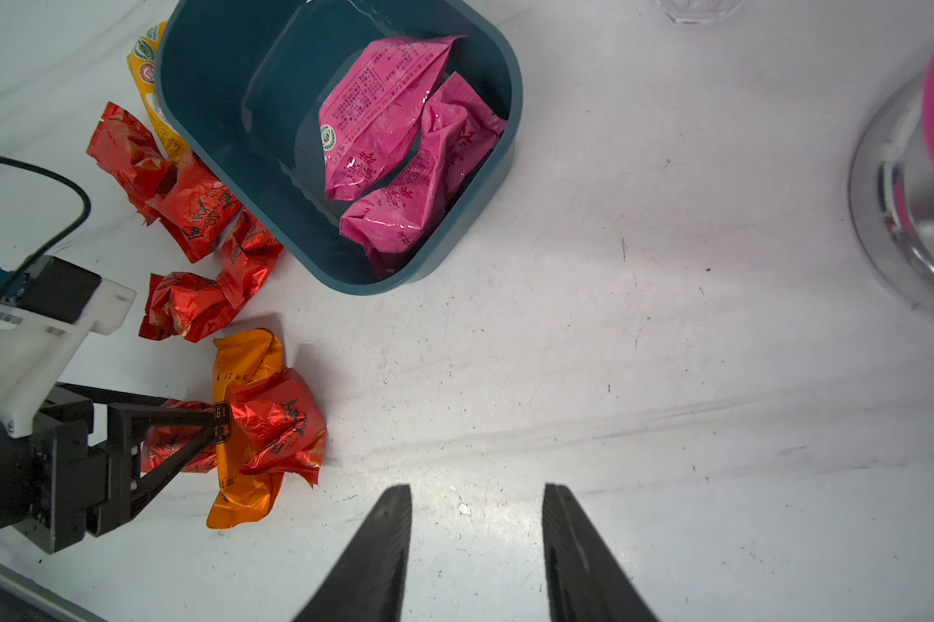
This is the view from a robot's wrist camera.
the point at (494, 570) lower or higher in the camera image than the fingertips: Lower
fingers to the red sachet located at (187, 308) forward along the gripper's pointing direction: 6.6 inches
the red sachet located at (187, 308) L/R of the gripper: Left
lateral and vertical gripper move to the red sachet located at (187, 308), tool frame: 8.4 inches left, then 1.3 inches down
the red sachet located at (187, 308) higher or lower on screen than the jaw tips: Higher
